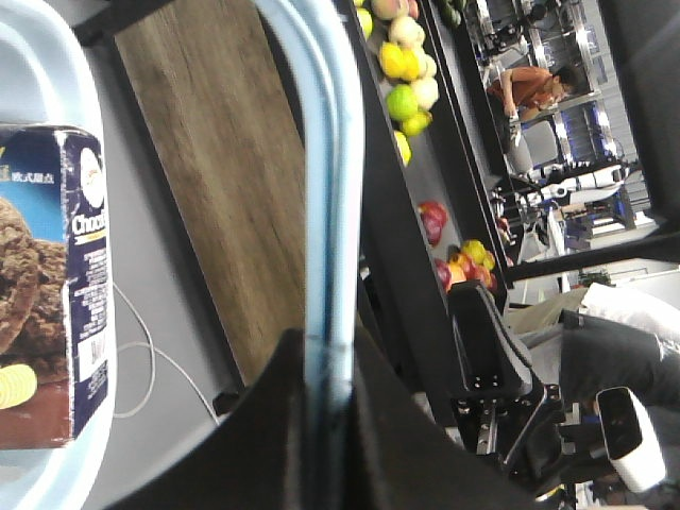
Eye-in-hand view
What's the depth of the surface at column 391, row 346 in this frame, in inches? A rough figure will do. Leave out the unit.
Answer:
45
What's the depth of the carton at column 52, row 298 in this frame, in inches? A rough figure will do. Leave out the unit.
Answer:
7
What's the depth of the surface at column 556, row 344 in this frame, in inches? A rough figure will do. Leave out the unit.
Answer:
76
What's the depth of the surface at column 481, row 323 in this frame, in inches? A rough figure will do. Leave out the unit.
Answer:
14
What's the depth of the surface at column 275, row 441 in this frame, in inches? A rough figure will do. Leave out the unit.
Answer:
3
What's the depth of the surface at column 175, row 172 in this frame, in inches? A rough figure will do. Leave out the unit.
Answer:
52
